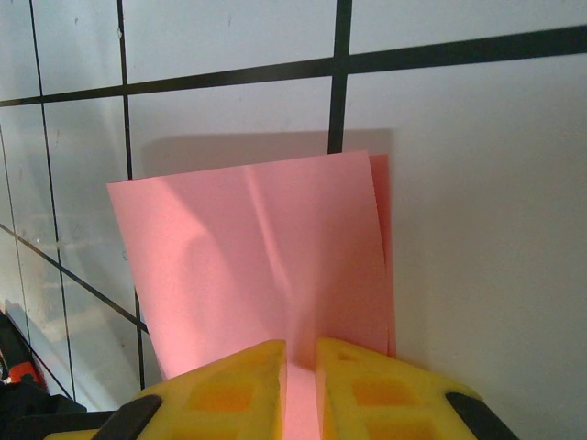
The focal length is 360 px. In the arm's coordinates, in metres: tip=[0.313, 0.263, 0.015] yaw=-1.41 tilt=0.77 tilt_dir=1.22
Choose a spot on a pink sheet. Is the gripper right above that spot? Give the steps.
Pink sheet: pixel (251, 254)
Going straight down, the gripper lands at: (308, 353)
Gap right in the image ≈ -0.017 m
Gap up in the image ≈ 0.025 m
Image right, in the arm's axes = (cos(yaw), sin(yaw)) = (cos(-1.41), sin(-1.41)) = (0.160, -0.987)
Image up, in the arm's axes = (-sin(yaw), cos(yaw)) = (0.987, 0.160)
Move = gap right × image right + gap up × image up = -0.017 × (0.160, -0.987) + 0.025 × (0.987, 0.160) = (0.022, 0.021) m
Target = tip + move = (0.313, 0.263) + (0.022, 0.021) = (0.335, 0.284) m
Length of the move = √(0.022² + 0.021²) = 0.030 m
Lined up (within 0.02 m)? 0.030 ≥ 0.02, so no
